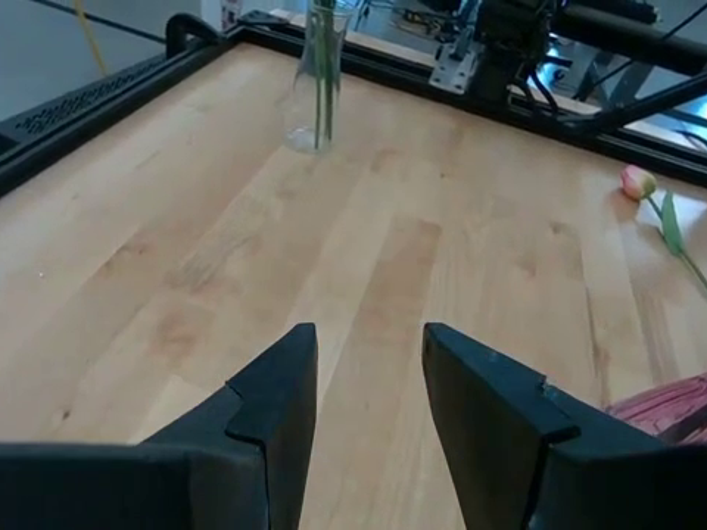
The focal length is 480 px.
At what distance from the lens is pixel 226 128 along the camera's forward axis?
52.6 cm

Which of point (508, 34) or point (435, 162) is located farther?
point (508, 34)

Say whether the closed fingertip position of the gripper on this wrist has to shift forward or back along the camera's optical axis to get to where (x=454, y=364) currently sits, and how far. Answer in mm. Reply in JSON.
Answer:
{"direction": "back", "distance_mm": 21}

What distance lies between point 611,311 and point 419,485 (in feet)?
0.864

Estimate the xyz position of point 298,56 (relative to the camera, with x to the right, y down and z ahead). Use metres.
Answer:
(-0.083, -0.310, 0.708)

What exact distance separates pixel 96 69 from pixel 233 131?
2.288 metres

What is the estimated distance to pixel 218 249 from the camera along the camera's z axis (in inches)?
15.39

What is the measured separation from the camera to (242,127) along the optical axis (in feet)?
1.756

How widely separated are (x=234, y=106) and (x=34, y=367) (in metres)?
0.384

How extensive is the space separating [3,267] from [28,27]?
291.1 centimetres

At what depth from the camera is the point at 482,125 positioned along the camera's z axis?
0.670m

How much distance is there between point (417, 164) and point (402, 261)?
17.5 centimetres

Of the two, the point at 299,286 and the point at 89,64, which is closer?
the point at 299,286

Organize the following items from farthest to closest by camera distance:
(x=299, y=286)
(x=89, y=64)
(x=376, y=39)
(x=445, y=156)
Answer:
(x=89, y=64)
(x=376, y=39)
(x=445, y=156)
(x=299, y=286)

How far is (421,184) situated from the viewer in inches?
20.74

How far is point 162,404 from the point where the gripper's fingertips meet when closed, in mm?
223

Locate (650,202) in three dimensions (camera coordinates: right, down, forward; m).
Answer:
(0.365, -0.077, 0.607)

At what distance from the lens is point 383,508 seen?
0.889ft

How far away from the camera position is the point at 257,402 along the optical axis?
0.068m

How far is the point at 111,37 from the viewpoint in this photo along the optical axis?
2.609 metres

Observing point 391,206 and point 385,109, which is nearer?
point 391,206

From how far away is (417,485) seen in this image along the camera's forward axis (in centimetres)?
28.6

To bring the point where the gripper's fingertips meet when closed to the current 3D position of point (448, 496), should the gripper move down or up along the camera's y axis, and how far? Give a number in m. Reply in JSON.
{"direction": "down", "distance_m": 0.118}

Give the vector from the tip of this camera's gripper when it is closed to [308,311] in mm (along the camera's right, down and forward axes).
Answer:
(-39, 15, 255)

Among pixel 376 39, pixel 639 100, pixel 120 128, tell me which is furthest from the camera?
pixel 376 39

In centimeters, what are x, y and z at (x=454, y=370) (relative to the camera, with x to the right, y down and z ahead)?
(1.8, 1.9, 8.9)

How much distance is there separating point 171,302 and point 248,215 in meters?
0.119
